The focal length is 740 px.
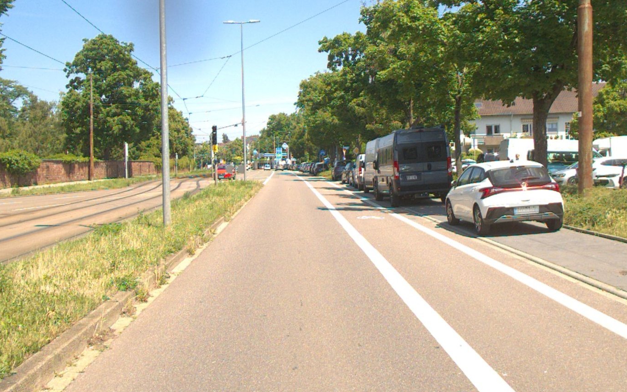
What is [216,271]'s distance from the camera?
10836mm

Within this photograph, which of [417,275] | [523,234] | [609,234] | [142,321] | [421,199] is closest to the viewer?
[142,321]

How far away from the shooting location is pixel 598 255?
11.9 meters

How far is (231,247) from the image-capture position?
13.9 meters

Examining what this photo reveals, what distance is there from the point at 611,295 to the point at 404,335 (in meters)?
3.44

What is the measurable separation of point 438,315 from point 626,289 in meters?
2.88

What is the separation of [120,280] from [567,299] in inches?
202

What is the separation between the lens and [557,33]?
2004 centimetres

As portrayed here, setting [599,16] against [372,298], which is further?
[599,16]

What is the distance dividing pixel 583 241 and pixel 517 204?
5.90 ft

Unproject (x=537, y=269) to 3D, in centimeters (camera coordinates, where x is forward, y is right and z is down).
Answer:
(1101, 329, 103)

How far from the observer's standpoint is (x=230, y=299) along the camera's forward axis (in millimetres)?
8656

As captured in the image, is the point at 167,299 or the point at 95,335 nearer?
the point at 95,335

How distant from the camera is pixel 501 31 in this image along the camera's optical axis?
72.4 feet

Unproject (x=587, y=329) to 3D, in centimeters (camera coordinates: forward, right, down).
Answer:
(715, 260, 121)

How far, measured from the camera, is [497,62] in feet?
66.7

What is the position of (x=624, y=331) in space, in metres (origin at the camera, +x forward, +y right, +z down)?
(7.08, 2.92, 1.21)

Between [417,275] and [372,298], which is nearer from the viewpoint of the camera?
[372,298]

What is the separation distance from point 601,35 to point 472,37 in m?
3.43

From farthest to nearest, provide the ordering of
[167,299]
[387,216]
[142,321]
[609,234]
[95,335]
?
[387,216] > [609,234] > [167,299] > [142,321] > [95,335]

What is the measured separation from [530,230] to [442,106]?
51.7ft

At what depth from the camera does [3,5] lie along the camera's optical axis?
36.5m

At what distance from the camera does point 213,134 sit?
1749 inches
